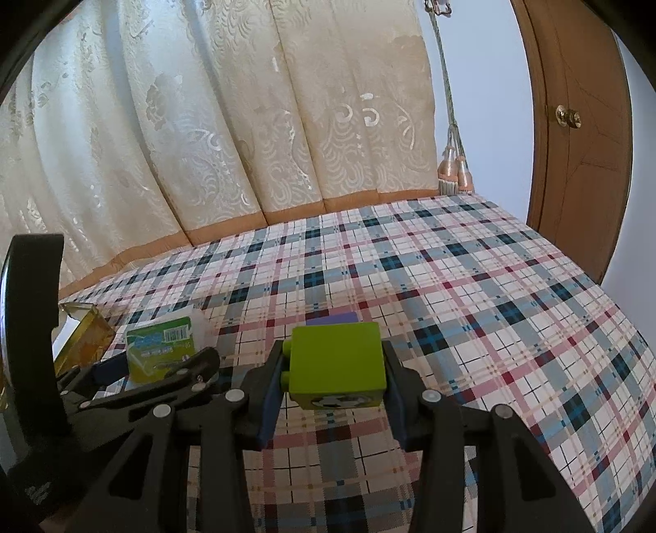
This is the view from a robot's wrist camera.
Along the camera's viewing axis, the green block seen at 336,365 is 10 centimetres out.
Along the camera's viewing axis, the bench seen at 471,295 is 21 centimetres out.
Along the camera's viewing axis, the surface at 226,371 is 18 centimetres out.
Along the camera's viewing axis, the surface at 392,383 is 8 centimetres out.
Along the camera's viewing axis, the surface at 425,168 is 36 centimetres out.
